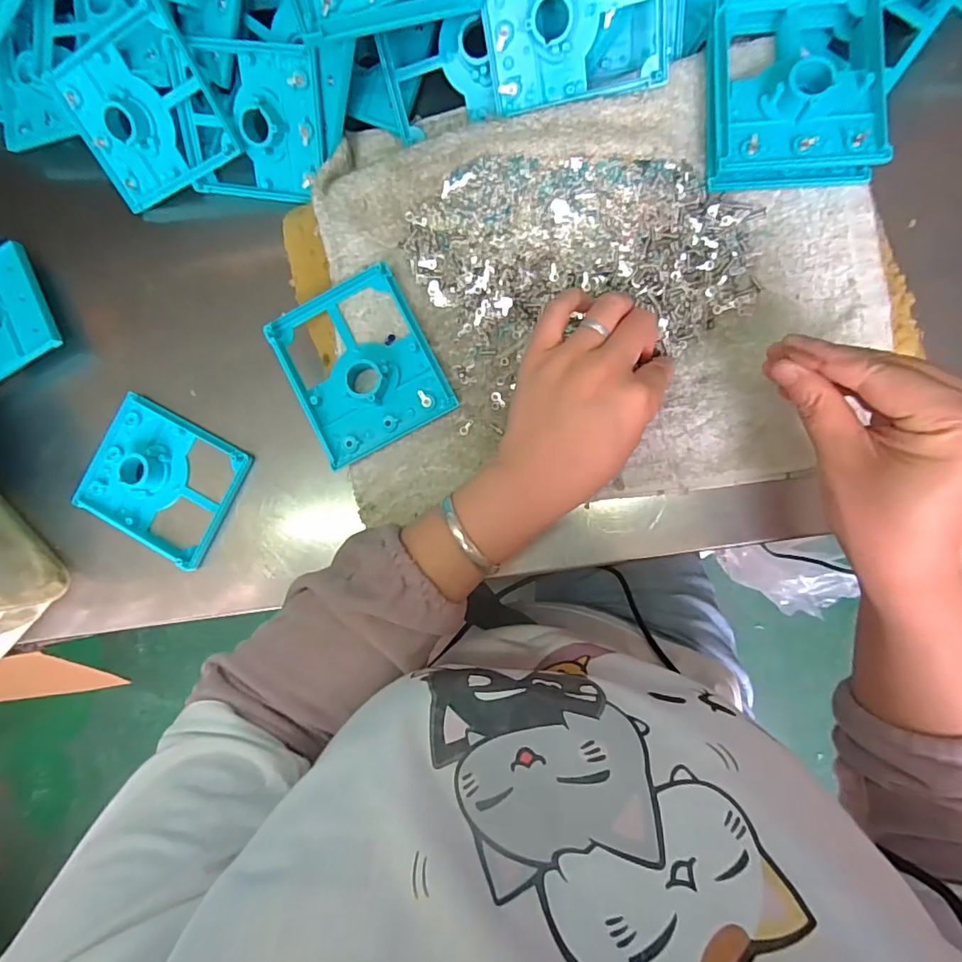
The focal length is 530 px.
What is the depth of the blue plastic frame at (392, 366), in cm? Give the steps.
Edge pixels: (321, 293), (398, 440)
Real size ≈ 11.4 cm
Size in pixels = sqrt((398 - 321)^2 + (440 - 293)^2) = 166 px
Depth = focal length * real size / size in pixels = 530 * 11.4 / 166 = 36.4 cm
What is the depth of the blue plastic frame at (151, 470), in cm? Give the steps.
Edge pixels: (98, 447), (227, 517)
Real size ≈ 11.2 cm
Size in pixels = sqrt((227 - 98)^2 + (517 - 447)^2) = 147 px
Depth = focal length * real size / size in pixels = 530 * 11.2 / 147 = 40.4 cm
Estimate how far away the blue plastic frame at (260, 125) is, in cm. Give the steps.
Edge pixels: (255, 40), (255, 199)
Real size ≈ 11.7 cm
Size in pixels = 199 - 40 = 159 px
Depth = focal length * real size / size in pixels = 530 * 11.7 / 159 = 39.0 cm
